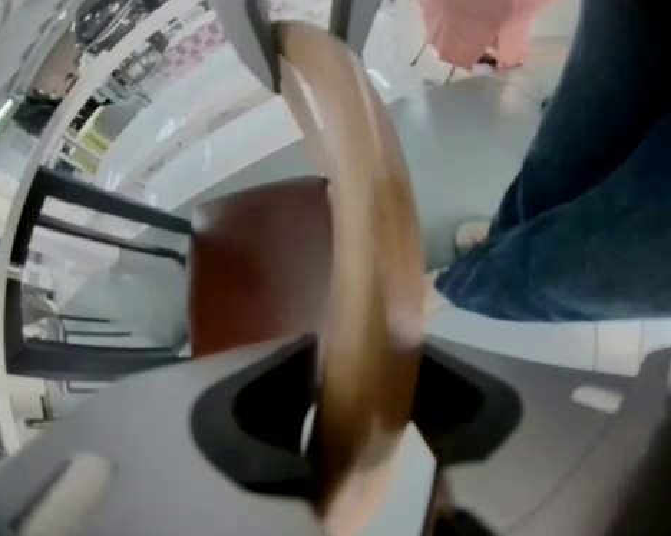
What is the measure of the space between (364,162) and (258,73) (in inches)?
4.91

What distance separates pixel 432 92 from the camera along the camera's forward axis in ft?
2.542

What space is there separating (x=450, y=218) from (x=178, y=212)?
135.8 cm

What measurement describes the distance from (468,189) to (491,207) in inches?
4.42

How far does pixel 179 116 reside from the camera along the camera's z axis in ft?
2.239

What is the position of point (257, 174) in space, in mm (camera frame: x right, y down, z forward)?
(-379, -434, 930)

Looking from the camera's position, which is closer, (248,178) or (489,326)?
(489,326)

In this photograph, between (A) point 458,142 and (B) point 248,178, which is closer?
(A) point 458,142

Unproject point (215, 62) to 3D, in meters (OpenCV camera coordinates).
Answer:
(-0.641, -0.997, 0.711)

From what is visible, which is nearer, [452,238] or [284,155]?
[452,238]

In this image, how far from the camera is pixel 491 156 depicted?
68.3cm

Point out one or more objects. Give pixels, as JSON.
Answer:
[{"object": "rail", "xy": [351, 234]}]

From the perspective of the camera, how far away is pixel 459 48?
0.635 meters

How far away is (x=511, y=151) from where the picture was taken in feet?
2.153

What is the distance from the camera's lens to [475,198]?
69.7 cm

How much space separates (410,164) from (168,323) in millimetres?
1337

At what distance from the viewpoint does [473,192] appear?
2.299ft

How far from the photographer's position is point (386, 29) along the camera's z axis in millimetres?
494
